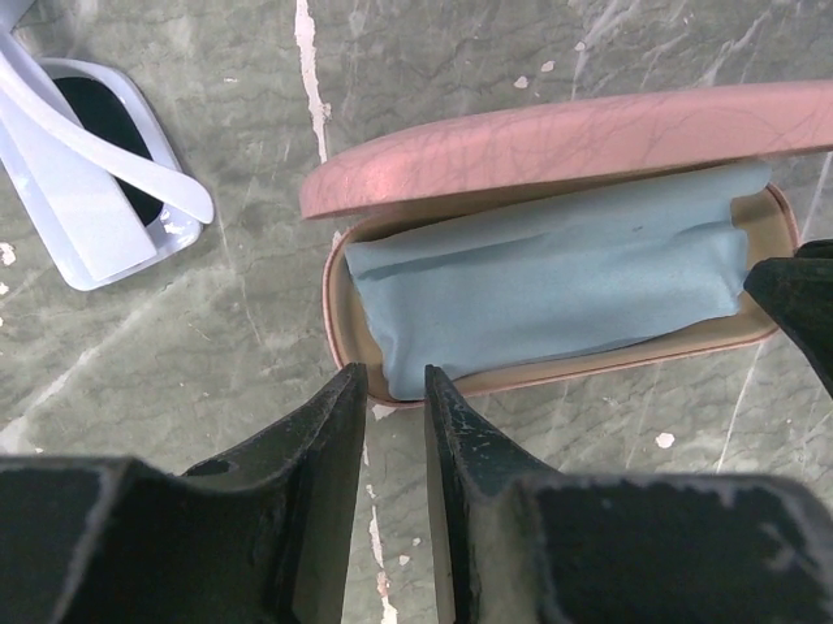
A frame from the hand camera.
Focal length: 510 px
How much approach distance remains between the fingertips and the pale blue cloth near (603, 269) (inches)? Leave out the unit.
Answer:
1.7
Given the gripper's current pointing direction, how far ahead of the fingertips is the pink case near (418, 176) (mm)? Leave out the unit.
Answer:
6
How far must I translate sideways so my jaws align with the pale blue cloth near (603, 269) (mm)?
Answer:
62 to the right
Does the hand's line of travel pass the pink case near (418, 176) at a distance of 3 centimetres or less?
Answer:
No
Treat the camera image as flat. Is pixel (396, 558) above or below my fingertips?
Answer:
Below
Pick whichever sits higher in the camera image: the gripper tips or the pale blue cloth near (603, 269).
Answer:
The pale blue cloth near (603, 269)
